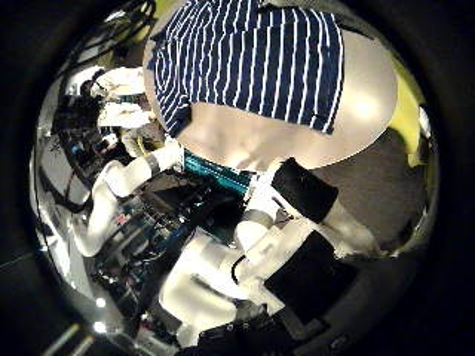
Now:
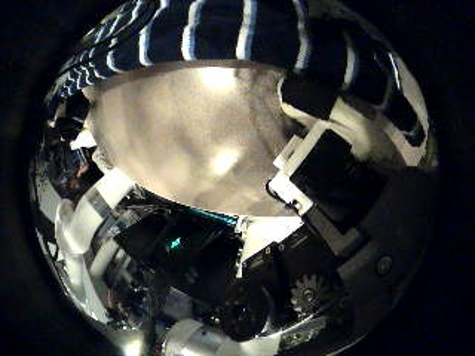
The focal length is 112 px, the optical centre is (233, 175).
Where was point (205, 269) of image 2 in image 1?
[220, 220]
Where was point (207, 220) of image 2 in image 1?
[227, 189]
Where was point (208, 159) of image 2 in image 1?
[246, 143]
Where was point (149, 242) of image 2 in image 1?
[182, 199]
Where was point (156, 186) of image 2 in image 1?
[214, 154]
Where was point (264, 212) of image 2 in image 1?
[263, 167]
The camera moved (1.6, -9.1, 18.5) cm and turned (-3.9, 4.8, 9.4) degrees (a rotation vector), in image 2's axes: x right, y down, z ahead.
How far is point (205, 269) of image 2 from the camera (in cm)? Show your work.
Match in image 1: (220, 220)
Lens distortion: too large to triangulate
Depth by eye ≈ 23.0 cm
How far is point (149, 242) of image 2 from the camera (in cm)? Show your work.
Match in image 1: (182, 199)
Lens distortion: too large to triangulate
Depth by eye ≈ 25.3 cm
